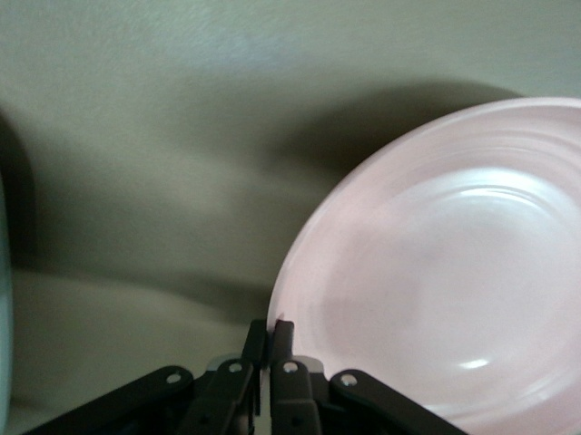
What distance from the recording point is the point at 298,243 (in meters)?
0.152

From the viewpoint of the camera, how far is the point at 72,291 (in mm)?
182

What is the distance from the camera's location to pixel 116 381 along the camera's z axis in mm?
207

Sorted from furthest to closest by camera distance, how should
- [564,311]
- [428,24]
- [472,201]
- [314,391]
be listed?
[564,311] → [472,201] → [428,24] → [314,391]

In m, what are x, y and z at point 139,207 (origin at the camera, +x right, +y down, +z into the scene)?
(-0.072, -0.006, 0.165)

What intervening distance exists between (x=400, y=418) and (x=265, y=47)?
136mm

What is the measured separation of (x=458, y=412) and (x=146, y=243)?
0.196 meters

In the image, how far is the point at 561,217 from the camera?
16.2 centimetres

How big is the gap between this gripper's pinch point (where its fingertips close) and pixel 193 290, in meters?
0.052

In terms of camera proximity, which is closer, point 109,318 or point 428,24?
point 428,24

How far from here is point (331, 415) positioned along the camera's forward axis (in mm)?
108

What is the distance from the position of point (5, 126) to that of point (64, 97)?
1.20 inches

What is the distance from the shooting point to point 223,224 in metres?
0.168

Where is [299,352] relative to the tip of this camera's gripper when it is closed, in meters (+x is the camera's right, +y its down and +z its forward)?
(0.013, 0.005, 0.015)

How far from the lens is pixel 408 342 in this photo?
0.187 m

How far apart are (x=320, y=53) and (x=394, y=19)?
0.031m

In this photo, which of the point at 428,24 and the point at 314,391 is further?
the point at 428,24

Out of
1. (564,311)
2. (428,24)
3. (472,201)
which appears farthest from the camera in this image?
(564,311)

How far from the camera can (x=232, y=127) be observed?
0.494 ft

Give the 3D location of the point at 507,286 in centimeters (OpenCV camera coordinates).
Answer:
(10.7, 3.3, 17.5)

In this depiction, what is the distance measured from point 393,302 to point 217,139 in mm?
117

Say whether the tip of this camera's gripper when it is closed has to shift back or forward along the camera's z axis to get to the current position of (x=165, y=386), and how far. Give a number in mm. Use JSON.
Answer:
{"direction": "back", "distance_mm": 58}

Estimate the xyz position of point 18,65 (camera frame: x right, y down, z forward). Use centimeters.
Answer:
(-11.1, -6.3, 14.1)

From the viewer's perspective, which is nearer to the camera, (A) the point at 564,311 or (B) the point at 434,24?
(B) the point at 434,24

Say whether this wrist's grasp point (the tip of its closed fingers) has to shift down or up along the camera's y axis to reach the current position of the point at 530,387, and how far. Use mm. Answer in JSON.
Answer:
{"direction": "down", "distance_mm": 31}

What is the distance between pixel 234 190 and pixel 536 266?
151mm

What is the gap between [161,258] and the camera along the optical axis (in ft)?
0.575
